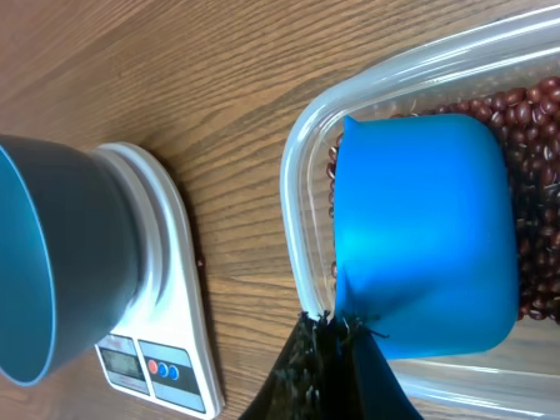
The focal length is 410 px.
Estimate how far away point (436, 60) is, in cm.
12.4
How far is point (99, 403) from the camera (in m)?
0.43
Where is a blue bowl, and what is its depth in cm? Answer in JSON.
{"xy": [40, 221], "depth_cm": 21.4}
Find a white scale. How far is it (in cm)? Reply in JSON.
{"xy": [154, 353], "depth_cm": 32.4}
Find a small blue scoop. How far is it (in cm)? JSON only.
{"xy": [424, 221], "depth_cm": 11.4}
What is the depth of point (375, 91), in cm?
13.6
